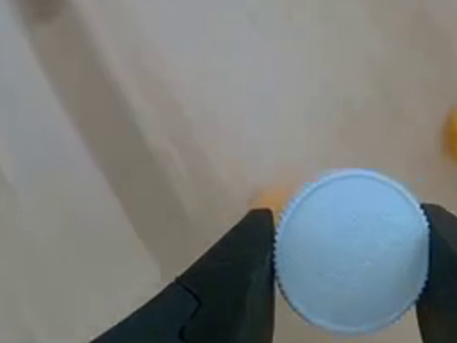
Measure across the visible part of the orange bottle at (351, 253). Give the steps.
Real span ~ 2.7 cm
Edges: (351, 168), (351, 333)
Span in the image = 333 - 168 = 165 px
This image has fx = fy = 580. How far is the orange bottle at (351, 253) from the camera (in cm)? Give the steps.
Depth = focal length * real span / span in the image = 580 * 2.7 / 165 = 9.5 cm
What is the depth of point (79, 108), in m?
0.30
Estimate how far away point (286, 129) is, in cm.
16.7
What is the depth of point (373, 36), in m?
0.17
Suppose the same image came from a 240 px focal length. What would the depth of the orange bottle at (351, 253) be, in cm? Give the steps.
Depth = focal length * real span / span in the image = 240 * 2.7 / 165 = 3.9 cm
